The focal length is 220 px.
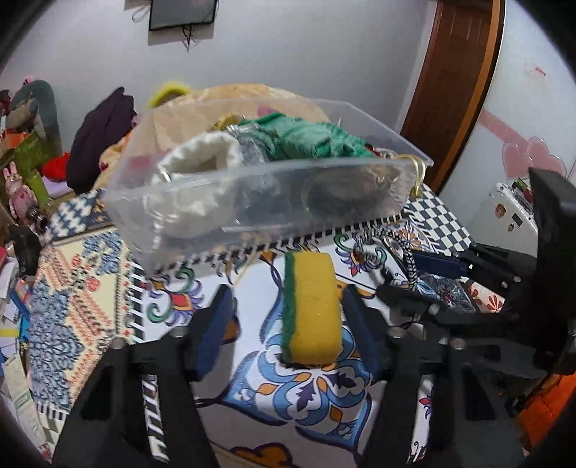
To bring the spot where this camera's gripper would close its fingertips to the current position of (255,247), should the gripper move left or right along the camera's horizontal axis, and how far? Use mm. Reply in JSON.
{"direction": "left", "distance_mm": 26}

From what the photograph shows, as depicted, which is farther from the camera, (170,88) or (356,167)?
(170,88)

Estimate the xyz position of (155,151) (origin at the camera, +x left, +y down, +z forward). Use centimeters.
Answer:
(14.2, -8.6, 19.5)

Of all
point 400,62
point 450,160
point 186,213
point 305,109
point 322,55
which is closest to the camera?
point 186,213

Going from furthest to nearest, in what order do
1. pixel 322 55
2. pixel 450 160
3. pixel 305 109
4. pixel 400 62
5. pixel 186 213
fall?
pixel 400 62 > pixel 322 55 > pixel 450 160 > pixel 305 109 > pixel 186 213

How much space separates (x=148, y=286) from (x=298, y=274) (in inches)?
4.37

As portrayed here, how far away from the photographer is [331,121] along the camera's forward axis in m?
0.278

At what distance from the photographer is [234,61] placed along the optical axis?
109.1cm

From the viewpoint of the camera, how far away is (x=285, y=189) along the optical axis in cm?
13.6

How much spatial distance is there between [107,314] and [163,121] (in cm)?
20.0

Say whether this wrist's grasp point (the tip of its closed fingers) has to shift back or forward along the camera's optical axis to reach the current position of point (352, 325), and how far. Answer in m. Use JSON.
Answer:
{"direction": "back", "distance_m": 0.032}

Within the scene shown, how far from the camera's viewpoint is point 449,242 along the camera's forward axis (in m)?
0.210

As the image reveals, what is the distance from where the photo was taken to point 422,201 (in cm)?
25.5

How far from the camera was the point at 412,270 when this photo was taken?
16.3cm

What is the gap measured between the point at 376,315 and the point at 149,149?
0.225m

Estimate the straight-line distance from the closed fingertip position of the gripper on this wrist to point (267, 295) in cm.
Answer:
2.4

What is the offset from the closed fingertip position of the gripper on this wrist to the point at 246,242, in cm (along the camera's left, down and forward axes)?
(3.1, -2.7, 3.4)

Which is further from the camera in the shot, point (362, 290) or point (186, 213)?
point (362, 290)

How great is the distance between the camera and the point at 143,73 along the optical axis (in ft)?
2.886

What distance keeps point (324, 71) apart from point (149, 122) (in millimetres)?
1680

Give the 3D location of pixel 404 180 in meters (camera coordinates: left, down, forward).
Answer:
(-0.103, -0.046, 0.173)

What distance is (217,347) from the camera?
0.084 m

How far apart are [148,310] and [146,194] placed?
0.272 ft

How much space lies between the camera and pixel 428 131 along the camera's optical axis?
1656mm

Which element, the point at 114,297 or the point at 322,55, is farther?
the point at 322,55

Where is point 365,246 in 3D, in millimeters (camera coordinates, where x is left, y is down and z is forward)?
(-68, 12, 187)

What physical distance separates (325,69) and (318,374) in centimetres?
183.1
